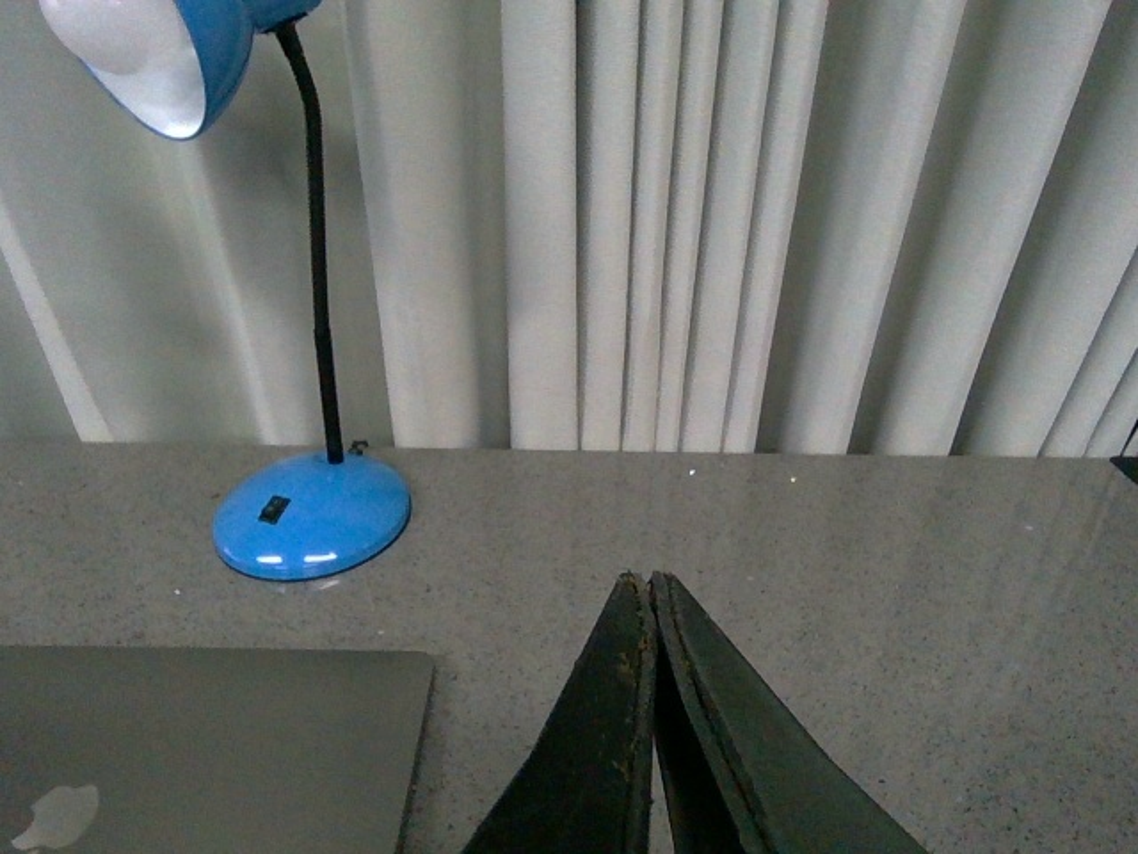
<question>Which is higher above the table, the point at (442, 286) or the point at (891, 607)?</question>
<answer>the point at (442, 286)</answer>
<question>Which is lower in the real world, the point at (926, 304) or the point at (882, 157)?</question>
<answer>the point at (926, 304)</answer>
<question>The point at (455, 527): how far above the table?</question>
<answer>0.0 cm</answer>
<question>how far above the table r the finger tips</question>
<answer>25.9 cm</answer>
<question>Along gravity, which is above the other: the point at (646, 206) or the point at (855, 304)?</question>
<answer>the point at (646, 206)</answer>
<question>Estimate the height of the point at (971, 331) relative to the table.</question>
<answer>12.1 cm</answer>
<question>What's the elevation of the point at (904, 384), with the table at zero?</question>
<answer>6.2 cm</answer>
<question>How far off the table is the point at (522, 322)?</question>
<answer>12.0 cm</answer>
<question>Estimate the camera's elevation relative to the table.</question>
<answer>33.0 cm</answer>
